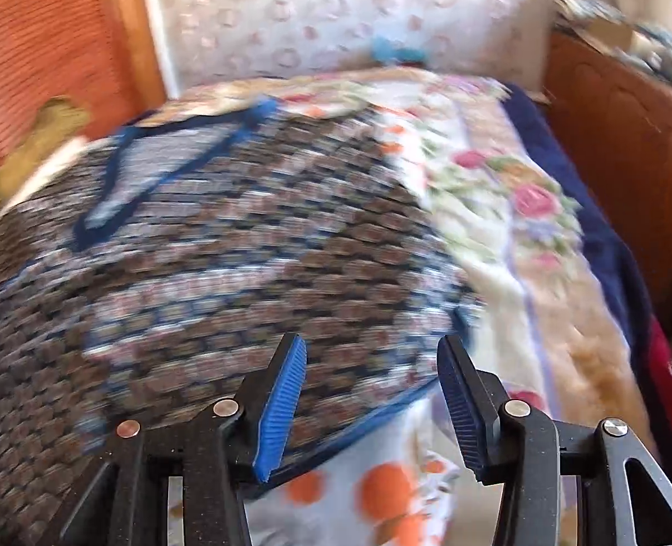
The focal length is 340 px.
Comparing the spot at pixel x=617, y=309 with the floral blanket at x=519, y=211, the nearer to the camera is the spot at pixel x=617, y=309.
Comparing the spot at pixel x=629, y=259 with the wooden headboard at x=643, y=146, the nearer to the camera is the spot at pixel x=629, y=259.
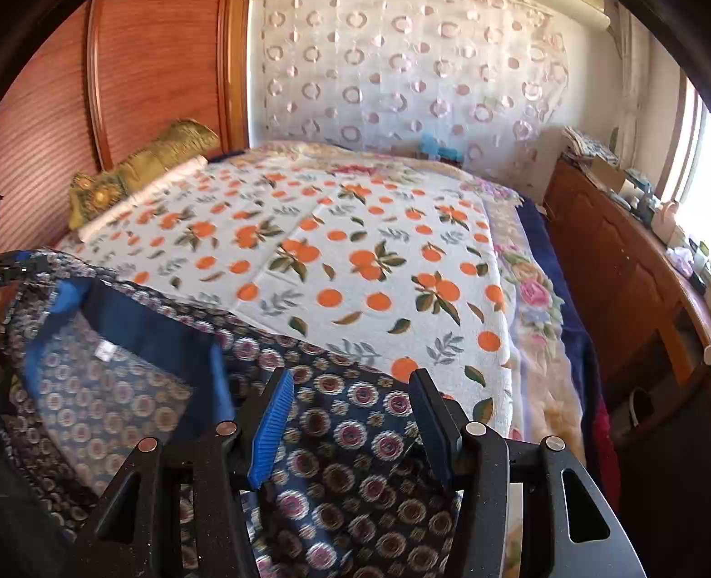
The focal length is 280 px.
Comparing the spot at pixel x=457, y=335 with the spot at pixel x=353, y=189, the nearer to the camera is the spot at pixel x=457, y=335.
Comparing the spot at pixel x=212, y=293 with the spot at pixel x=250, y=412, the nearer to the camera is the spot at pixel x=250, y=412.
